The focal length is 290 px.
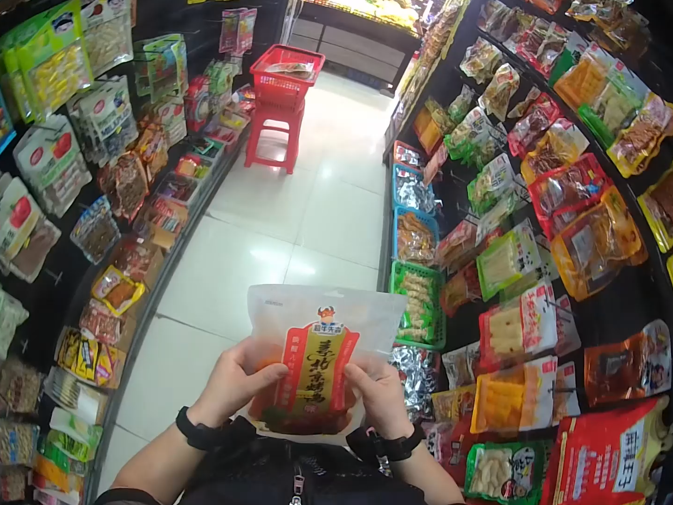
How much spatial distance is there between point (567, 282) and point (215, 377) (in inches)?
28.59

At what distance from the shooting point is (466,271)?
1085 millimetres

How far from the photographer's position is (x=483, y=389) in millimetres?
631

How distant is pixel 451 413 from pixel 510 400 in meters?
0.296

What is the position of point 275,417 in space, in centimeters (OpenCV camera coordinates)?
(-7.3, 21.0, 31.5)

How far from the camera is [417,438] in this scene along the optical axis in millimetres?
302

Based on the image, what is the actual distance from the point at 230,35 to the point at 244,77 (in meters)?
0.553

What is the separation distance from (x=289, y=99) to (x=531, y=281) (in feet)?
4.268

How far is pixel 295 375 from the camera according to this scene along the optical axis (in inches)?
11.84

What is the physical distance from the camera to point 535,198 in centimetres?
63.3

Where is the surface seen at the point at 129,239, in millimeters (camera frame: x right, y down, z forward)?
(-882, -58, 987)

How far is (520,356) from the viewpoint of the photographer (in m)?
0.583

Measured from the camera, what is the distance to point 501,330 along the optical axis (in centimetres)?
66.2

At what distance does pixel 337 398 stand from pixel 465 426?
2.041ft

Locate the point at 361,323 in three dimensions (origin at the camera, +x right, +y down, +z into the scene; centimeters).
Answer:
(3.1, 8.3, 32.7)

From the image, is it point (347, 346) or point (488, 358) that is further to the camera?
point (488, 358)

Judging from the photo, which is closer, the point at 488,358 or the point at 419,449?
the point at 419,449

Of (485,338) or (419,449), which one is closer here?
(419,449)

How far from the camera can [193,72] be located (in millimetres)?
1215

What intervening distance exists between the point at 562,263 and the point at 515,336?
219 millimetres

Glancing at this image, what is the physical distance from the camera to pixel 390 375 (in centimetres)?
33.9
